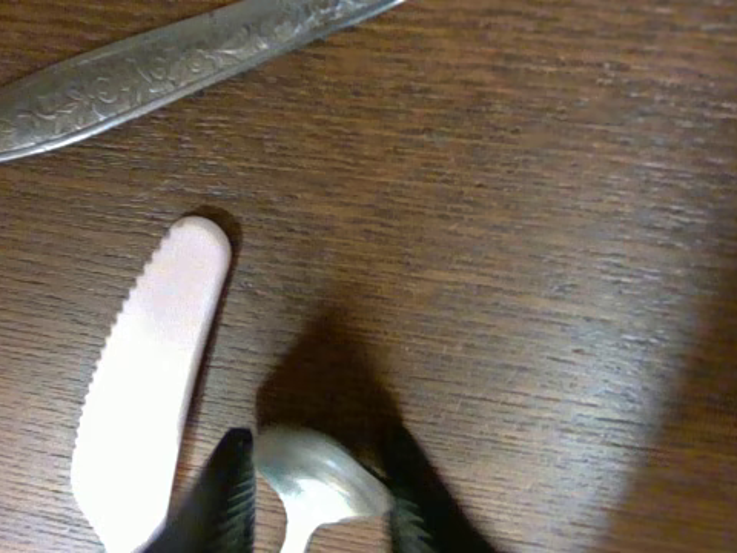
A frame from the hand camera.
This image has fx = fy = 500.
How far away from the viewer does the spot at pixel [427, 500] sit (cm)? 7
Which one's nearer, the spot at pixel [289, 521] or the spot at pixel [657, 139]? spot at pixel [657, 139]
Pick the nearer of the spot at pixel [684, 495] and the spot at pixel [372, 76]. spot at pixel [372, 76]
